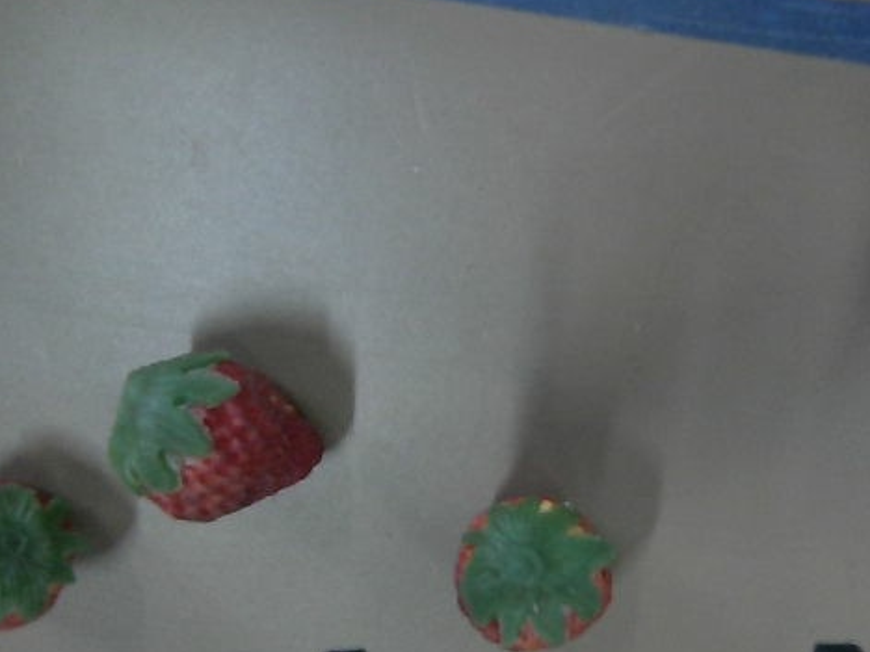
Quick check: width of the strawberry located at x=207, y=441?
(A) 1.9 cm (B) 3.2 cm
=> B
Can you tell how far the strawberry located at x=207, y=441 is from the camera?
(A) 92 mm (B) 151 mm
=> B
